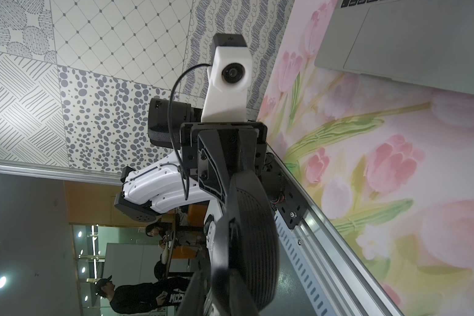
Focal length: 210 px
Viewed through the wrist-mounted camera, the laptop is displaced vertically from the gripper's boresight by 11 centimetres up.
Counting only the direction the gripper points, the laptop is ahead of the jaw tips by 22 centimetres.
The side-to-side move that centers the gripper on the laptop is 25 centimetres right.
